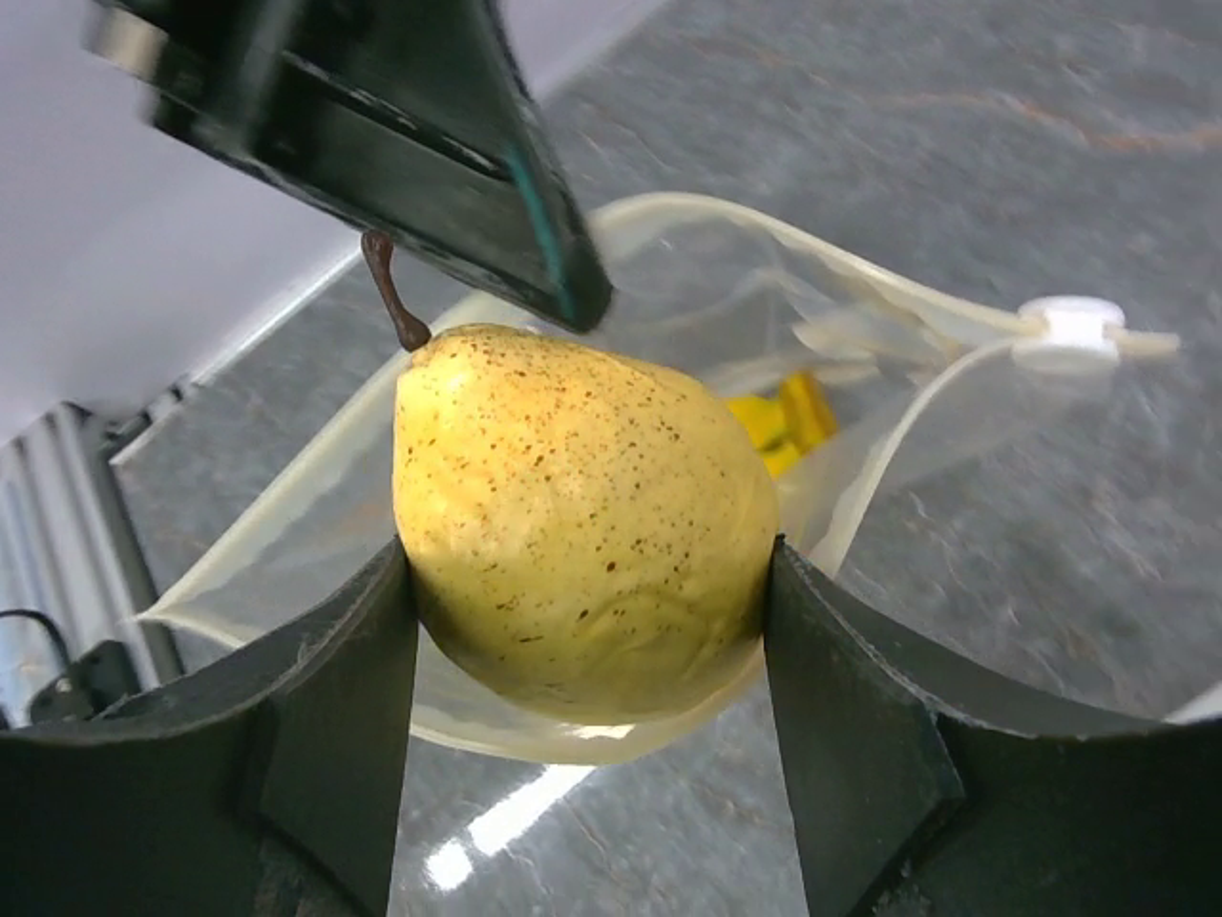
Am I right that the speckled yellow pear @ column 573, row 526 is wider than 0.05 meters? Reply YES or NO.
YES.
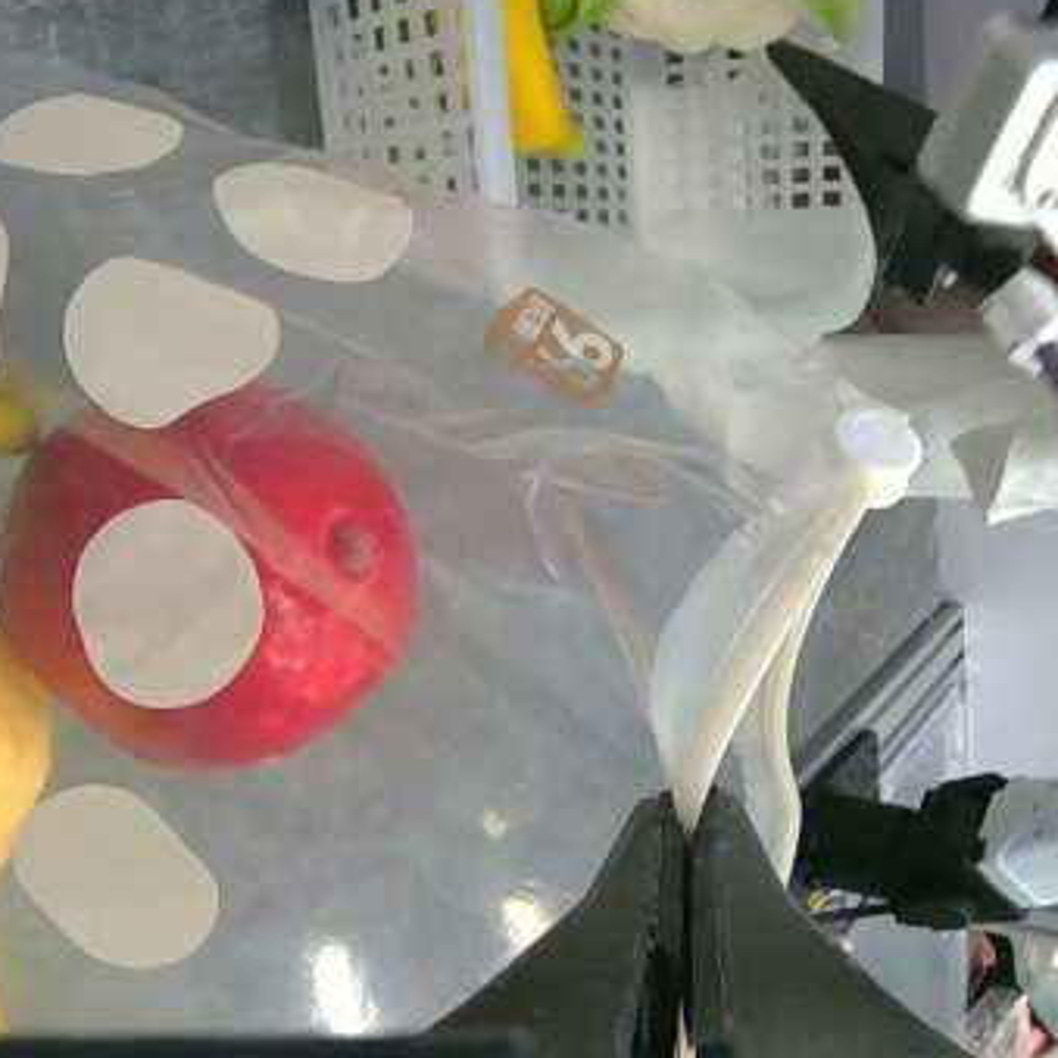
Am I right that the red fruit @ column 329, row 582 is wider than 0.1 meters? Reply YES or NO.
NO.
